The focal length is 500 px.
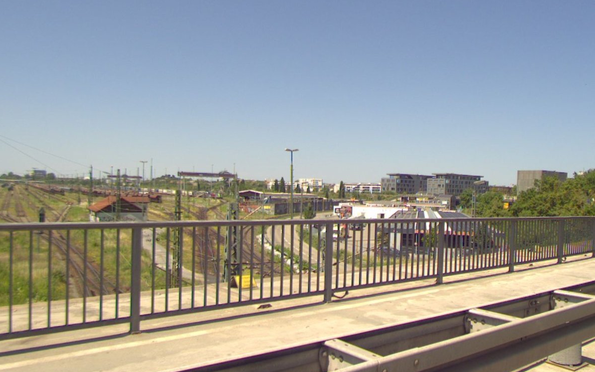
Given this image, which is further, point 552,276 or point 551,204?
point 551,204

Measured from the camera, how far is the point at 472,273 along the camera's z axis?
8503 mm

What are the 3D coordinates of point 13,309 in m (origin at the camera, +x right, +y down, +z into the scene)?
(-20.29, 8.50, 36.35)

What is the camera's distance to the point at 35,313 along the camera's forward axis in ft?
112

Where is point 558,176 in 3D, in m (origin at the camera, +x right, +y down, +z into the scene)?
(41.10, -1.36, 76.51)

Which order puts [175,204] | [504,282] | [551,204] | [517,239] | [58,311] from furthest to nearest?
[551,204], [175,204], [58,311], [517,239], [504,282]

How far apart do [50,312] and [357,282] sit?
34135mm

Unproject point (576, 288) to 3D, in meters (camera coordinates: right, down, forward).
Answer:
(4.37, 1.54, 7.53)

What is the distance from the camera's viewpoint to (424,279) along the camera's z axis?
25.5 ft

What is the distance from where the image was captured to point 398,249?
679cm

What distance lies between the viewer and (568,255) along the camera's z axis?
1082 centimetres

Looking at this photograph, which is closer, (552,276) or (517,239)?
(552,276)

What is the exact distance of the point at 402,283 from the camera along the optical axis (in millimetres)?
7321

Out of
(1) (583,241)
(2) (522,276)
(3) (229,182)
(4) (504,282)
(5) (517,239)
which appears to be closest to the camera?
(4) (504,282)

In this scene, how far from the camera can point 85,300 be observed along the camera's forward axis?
4363 cm

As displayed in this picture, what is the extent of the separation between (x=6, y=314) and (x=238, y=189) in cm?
3315

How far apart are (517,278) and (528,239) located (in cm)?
163

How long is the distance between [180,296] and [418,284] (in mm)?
36806

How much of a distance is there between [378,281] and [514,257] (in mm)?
5090

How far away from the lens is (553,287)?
751cm

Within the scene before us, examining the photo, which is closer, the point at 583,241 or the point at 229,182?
the point at 583,241

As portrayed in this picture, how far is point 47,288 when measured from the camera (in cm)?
4429

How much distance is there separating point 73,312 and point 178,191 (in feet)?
38.6
